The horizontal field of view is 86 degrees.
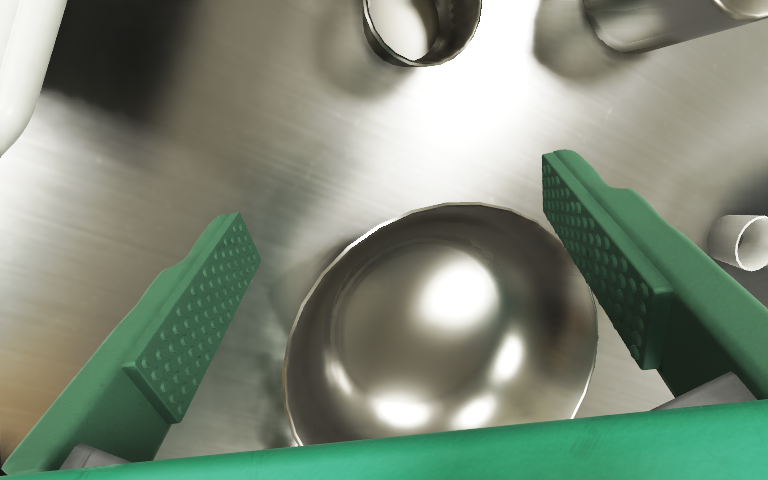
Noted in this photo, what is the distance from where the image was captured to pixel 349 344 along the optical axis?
0.29 metres

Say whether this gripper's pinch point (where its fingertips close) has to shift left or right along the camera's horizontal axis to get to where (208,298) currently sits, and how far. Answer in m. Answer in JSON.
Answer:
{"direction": "left", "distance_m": 0.053}

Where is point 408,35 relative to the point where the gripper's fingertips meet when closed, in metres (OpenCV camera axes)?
(0.014, -0.120, 0.115)

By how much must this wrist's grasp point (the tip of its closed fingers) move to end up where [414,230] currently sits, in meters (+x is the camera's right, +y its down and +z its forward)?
(0.018, 0.004, 0.124)

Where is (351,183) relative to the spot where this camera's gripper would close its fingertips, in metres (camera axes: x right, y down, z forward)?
(-0.023, -0.028, 0.128)

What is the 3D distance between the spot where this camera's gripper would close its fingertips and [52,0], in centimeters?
14.2

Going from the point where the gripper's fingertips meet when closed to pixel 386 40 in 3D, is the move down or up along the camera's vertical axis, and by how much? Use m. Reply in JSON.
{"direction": "up", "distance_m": 0.116}

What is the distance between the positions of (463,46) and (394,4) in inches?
2.33

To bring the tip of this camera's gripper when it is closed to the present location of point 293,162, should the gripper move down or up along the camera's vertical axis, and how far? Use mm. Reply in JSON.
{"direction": "up", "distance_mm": 40}

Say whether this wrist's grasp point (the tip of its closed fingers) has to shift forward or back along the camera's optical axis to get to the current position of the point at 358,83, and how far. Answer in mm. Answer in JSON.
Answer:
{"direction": "forward", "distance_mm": 117}

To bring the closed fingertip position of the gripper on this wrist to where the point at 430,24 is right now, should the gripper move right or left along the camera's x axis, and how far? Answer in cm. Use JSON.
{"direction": "right", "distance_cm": 2.8}

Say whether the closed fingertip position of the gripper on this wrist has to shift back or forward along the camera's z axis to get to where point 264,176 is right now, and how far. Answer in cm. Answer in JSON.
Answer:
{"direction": "forward", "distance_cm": 11.5}

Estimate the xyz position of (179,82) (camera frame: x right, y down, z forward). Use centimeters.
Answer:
(-11.9, -9.2, 23.9)

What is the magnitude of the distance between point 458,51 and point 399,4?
58 millimetres

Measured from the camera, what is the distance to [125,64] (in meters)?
0.23

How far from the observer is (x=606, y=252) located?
0.305 ft

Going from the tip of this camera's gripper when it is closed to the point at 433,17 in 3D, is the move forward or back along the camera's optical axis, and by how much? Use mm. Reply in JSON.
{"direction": "forward", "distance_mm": 117}

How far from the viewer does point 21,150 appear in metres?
0.23

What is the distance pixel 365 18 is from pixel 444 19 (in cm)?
6.4

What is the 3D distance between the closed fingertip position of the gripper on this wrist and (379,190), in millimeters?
136
